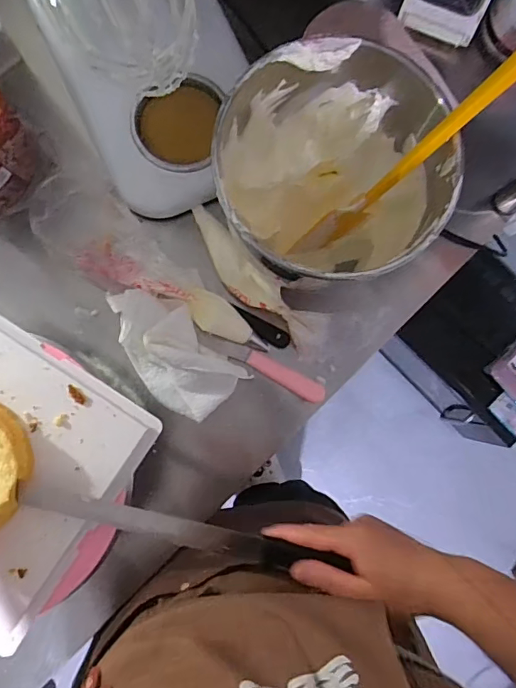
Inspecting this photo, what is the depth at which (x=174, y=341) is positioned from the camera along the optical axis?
600 mm

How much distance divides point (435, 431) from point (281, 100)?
3.548 ft

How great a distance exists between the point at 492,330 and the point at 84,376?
99.0 centimetres

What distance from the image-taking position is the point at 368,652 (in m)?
0.28

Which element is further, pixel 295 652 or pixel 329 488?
pixel 329 488

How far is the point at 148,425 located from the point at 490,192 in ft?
1.91

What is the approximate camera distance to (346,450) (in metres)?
1.33

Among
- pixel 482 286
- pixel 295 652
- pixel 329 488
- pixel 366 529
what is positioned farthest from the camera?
pixel 329 488

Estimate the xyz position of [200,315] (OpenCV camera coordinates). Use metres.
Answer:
(-0.072, -0.036, 0.606)

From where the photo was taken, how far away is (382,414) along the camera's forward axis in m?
1.33

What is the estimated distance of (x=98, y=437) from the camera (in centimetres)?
47.7

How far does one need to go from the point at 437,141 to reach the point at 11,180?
1.535 feet

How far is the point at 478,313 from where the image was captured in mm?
1190

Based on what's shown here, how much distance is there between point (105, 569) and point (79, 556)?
0.19m

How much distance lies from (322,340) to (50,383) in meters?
0.31

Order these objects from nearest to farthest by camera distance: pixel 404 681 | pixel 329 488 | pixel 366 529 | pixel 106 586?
pixel 404 681 < pixel 366 529 < pixel 106 586 < pixel 329 488

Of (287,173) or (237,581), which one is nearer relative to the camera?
(237,581)

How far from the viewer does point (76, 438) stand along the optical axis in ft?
1.56

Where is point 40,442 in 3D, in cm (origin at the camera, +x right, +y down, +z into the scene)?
(-21.2, 9.6, 47.2)

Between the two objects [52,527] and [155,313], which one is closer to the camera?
[52,527]

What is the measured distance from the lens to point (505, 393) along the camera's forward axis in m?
1.09

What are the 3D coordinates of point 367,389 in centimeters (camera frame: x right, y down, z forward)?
(29.5, 12.2, 130.9)

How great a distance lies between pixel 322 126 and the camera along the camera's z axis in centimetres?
56.4
